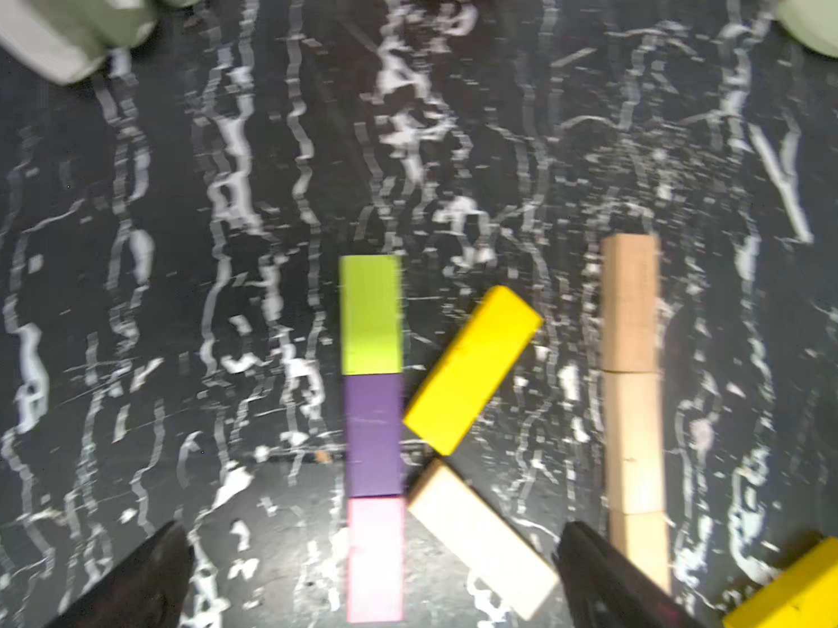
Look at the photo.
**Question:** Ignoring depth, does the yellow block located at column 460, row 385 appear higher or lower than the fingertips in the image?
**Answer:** Higher.

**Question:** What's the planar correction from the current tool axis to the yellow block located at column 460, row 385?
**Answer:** Right by 4.4 centimeters / down by 3.1 centimeters.

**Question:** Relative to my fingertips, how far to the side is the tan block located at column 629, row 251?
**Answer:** Right by 14.5 centimeters.

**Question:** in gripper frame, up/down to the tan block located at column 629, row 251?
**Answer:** Up by 2.7 centimeters.

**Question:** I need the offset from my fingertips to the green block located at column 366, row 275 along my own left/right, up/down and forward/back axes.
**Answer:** Left by 0.7 centimeters / up by 2.1 centimeters / forward by 13.2 centimeters.

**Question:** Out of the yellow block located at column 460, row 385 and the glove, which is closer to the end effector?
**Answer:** The yellow block.

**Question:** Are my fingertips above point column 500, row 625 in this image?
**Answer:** Yes.

